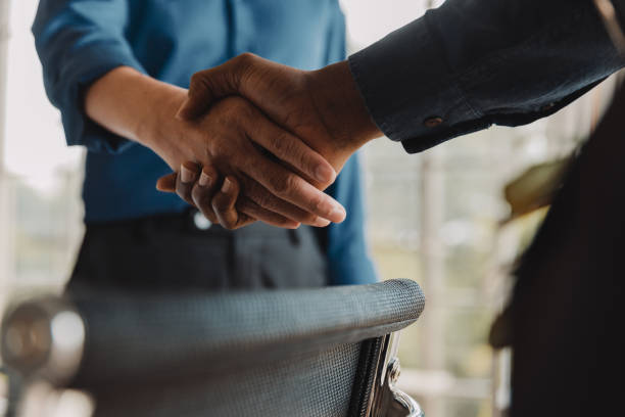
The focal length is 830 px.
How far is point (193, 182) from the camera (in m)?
0.914
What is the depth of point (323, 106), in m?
0.856
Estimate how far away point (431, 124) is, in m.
0.846
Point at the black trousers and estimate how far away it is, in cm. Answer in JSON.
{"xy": [195, 257], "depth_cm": 106.4}
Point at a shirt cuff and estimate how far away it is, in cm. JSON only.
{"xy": [402, 91], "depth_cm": 82.7}
